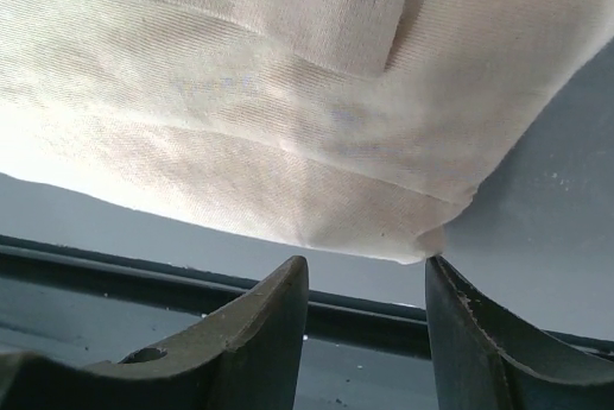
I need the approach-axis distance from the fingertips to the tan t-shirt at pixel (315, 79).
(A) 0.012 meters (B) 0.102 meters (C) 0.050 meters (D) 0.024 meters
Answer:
(A) 0.012 meters
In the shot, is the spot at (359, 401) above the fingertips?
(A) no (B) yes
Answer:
(A) no
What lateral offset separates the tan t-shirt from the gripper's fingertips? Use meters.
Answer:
0.011 meters left.
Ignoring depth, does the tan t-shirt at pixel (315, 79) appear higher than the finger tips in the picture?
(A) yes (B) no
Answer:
(A) yes
